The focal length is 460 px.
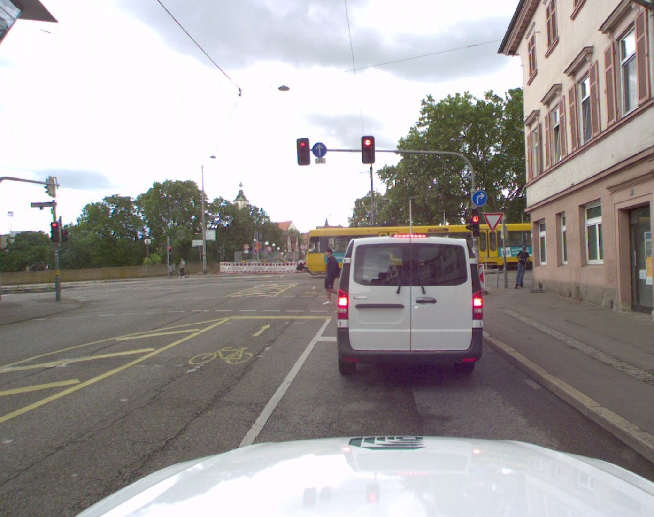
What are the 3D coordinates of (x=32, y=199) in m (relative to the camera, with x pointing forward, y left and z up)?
(19.52, 11.39, 2.27)

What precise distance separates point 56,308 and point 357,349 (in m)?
15.7

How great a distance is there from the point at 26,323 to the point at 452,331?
43.1ft

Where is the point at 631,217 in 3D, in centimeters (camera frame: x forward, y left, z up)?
(1038, -752, 101)

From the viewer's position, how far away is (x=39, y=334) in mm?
11082

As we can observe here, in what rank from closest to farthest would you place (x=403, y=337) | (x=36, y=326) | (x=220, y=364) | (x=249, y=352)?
(x=403, y=337), (x=220, y=364), (x=249, y=352), (x=36, y=326)

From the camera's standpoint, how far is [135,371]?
22.3ft

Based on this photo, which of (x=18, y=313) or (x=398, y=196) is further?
(x=398, y=196)

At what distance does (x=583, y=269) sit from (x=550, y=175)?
4222mm

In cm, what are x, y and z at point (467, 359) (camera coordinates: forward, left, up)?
(536, -174, -122)

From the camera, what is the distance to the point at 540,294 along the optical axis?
15.5 metres

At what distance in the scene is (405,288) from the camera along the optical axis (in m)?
5.46

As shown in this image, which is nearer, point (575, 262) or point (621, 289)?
point (621, 289)

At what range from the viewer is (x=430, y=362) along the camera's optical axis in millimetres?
5415

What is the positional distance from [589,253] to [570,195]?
2.04 metres

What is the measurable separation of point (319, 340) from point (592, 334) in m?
5.25

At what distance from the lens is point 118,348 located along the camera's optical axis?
864 centimetres

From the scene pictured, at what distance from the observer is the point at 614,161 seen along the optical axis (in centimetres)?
1070

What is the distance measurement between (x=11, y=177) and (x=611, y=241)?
87.6 feet

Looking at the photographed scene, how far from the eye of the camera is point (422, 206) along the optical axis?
43.8 meters

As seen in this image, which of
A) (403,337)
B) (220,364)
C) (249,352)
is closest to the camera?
(403,337)

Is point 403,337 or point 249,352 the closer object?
point 403,337

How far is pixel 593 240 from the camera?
13.0 metres
